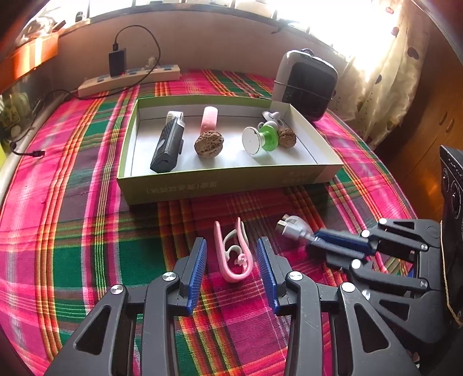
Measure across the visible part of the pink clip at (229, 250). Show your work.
True span ≈ 2.5 cm
Endpoints: (216, 253), (248, 247)
Span in the image = √((248 - 216)² + (253 - 247)²) = 33 px
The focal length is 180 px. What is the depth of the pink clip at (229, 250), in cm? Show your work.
Depth = focal length · true span / span in the image = 180 · 2.5 / 33 = 13.6 cm
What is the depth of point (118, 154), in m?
0.172
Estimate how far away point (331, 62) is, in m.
0.476
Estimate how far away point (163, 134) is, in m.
0.169
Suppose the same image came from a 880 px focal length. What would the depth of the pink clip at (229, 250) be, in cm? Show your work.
Depth = focal length · true span / span in the image = 880 · 2.5 / 33 = 66.7 cm
